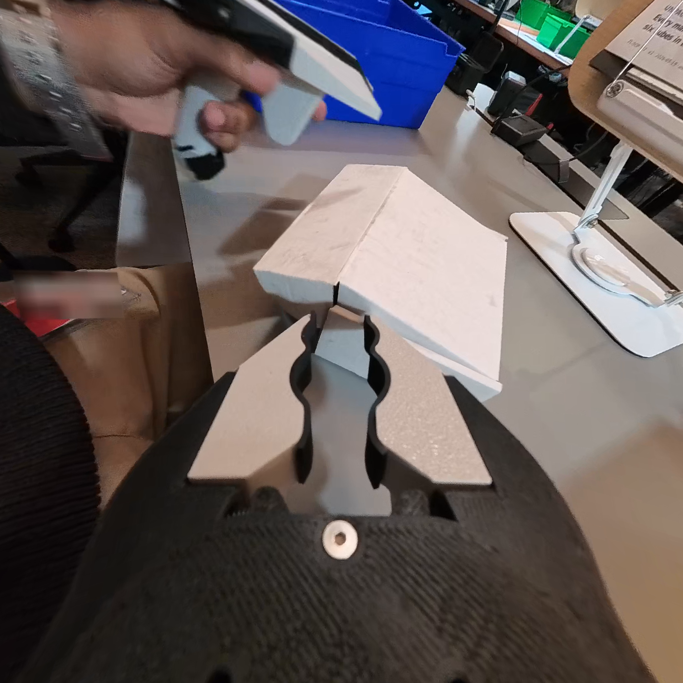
Now determine: the surface at (379, 296) or the surface at (540, 233), which is farther from the camera? The more distant is the surface at (540, 233).
If you measured straight from the surface at (375, 170) to the surface at (540, 233) with a ruler, what would you get, in cm? Around 27.8 centimeters.
Can you tell how much farther the camera is from the surface at (484, 113) than from the surface at (421, 82), in cm? I'd say 19.9 centimeters.
Give me the depth of the surface at (375, 170). (in cm) Estimated at 22.1 centimeters.
Is it the case that the surface at (440, 103) is closer to the camera than the surface at (38, 149)? Yes.
What's the 3D distance the surface at (379, 296) to the surface at (484, 113), in cm? I'd say 68.9 centimeters.
